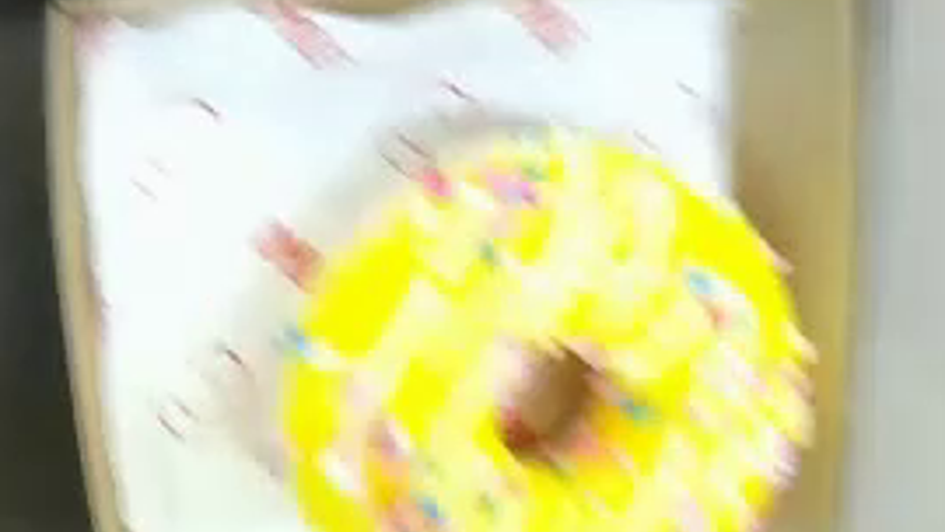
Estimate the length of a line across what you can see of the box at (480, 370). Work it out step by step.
Physical size ≈ 13.7 cm
Edge pixels: (75, 404), (850, 339)
Size in the image = √((850 - 75)² + (404 - 339)²) = 778 px
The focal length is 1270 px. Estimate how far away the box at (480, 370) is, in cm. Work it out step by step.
Distance = focal length · physical size / size in the image = 1270 · 13.7 / 778 = 22.4 cm
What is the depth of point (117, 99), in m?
0.19
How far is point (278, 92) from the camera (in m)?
0.20
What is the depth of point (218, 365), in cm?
21.3
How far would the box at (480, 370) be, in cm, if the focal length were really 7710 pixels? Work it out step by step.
Distance = focal length · physical size / size in the image = 7710 · 13.7 / 778 = 135.8 cm
